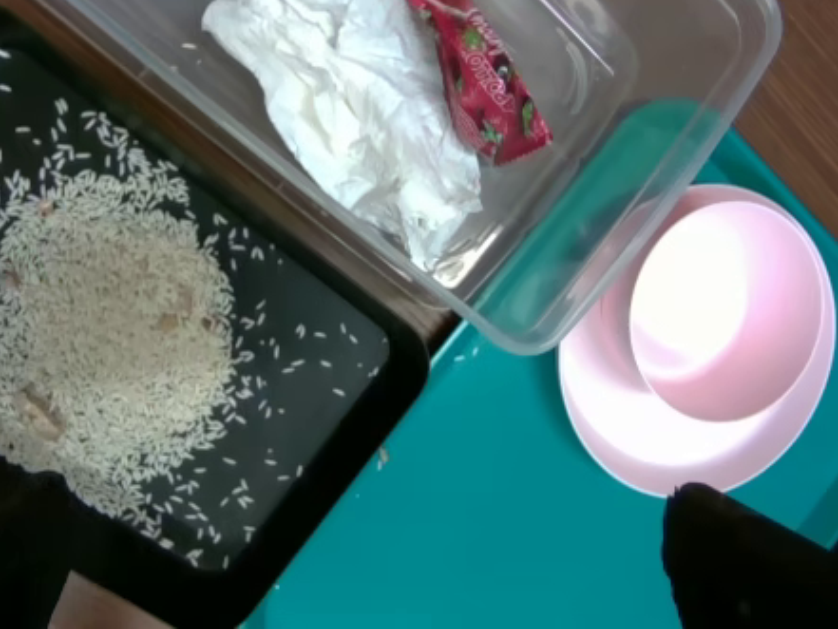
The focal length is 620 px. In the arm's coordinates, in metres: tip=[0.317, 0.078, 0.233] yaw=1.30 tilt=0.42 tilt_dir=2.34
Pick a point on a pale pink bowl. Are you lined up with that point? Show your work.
Pale pink bowl: pixel (723, 306)
Where the gripper would land: (271, 308)
Gap right in the image ≈ 0.273 m
Gap up in the image ≈ -0.002 m
Image right, in the arm's axes = (cos(yaw), sin(yaw)) = (cos(1.30), sin(1.30)) = (0.267, 0.964)
Image up, in the arm's axes = (-sin(yaw), cos(yaw)) = (-0.964, 0.267)
Move = gap right × image right + gap up × image up = 0.273 × (0.267, 0.964) + (-0.002) × (-0.964, 0.267) = (0.075, 0.263) m
Target = tip + move = (0.317, 0.078) + (0.075, 0.263) = (0.392, 0.341) m
Length of the move = √(0.075² + 0.263²) = 0.273 m
Lined up (within 0.02 m)? 0.273 ≥ 0.02, so no
